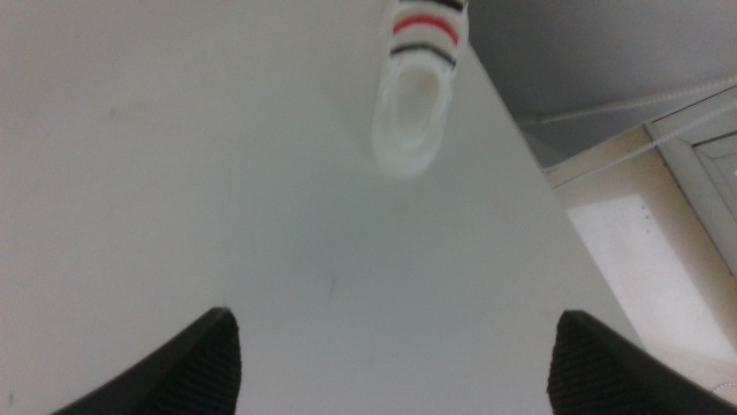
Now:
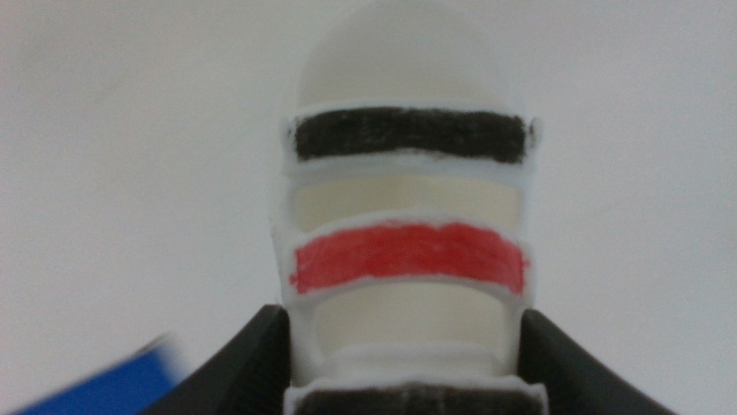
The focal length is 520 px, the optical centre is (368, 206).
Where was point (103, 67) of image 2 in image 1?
out of view
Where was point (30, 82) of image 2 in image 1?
out of view
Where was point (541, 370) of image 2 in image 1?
on the gripper
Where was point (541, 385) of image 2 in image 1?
on the gripper
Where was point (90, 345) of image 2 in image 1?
out of view
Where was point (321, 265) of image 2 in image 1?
moved
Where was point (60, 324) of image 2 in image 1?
out of view
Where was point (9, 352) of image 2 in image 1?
out of view
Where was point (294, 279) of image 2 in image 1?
moved
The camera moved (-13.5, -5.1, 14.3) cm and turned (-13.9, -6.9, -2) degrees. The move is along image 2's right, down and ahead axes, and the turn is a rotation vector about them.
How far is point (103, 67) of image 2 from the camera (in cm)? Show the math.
Match in image 1: out of view, so can't triangulate
Estimated depth ≈ 23.6 cm
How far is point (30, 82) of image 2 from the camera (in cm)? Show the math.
Match in image 1: out of view, so can't triangulate
Estimated depth ≈ 24.2 cm
